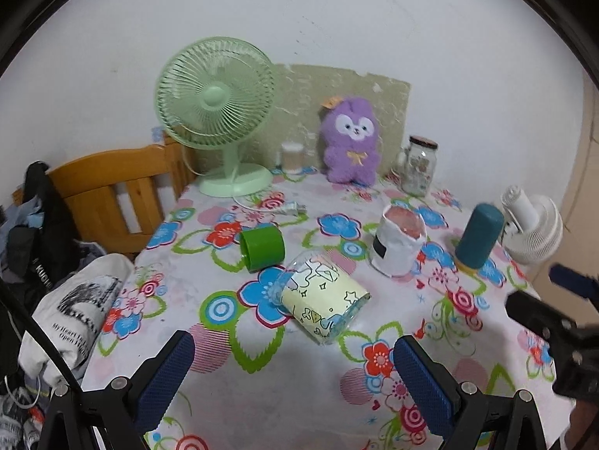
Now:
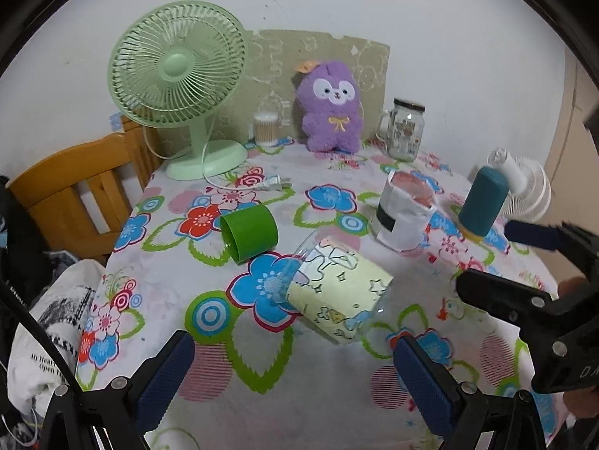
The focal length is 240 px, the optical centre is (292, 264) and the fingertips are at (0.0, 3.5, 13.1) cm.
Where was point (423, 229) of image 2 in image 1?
[413, 258]
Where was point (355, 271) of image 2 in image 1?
[334, 283]
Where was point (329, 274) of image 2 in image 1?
[314, 283]
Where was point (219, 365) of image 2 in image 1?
[221, 347]
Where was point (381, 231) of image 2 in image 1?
[375, 257]
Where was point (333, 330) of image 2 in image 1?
[313, 329]
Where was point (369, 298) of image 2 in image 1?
[342, 305]
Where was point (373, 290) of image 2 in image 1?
[347, 299]
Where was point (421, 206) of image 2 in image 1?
[408, 237]
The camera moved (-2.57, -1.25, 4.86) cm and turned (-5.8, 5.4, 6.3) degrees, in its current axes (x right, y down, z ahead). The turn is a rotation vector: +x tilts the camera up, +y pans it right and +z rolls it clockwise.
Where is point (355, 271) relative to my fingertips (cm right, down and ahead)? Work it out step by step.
Same point in image 1: (334, 283)
Lens distortion: small
Without the rotation = (334, 283) rotated by (5.8, -5.4, -6.3) degrees = (311, 255)
Disparity in x = 311 - 355 = -44 px
Pixels from centre = 311 - 292 = 19 px
Depth = (focal length * move right - pixels from centre * move ahead) / disparity = (240 * (-2.57) - 19 * 4.86) / (-44) = (-616.8 - 92.34) / (-44) = -709.14 / (-44) = 16.1 cm
Right of the camera = (x - centre x) * depth / focal length = (355 - 292) * 16.1 / 240 = 4.2 cm
Down from the camera = (y - centre y) * depth / focal length = (271 - 264) * 16.1 / 240 = 0.5 cm
Offset = (right, down, depth) - fingertips = (4.2, 0.5, 16.1) - (0.0, 3.5, 13.1) = (4.2, -3.0, 3.0) cm
Between the fingers? no
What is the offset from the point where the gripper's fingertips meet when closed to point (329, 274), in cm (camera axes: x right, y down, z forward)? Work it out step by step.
Same point in image 1: (314, 283)
Lens distortion: small
Without the rotation = (314, 283) rotated by (5.8, -5.4, -6.3) degrees = (292, 257)
Disparity in x = 292 - 329 = -37 px
Pixels from centre = 292 - 292 = 0 px
Depth = (focal length * move right - pixels from centre * move ahead) / disparity = (240 * (-2.57) - 0 * 4.86) / (-37) = (-616.8 - 0) / (-37) = -616.8 / (-37) = 16.7 cm
Right of the camera = (x - centre x) * depth / focal length = (329 - 292) * 16.7 / 240 = 2.6 cm
Down from the camera = (y - centre y) * depth / focal length = (274 - 264) * 16.7 / 240 = 0.7 cm
Offset = (right, down, depth) - fingertips = (2.6, 0.7, 16.7) - (0.0, 3.5, 13.1) = (2.6, -2.8, 3.6) cm
Between the fingers? no
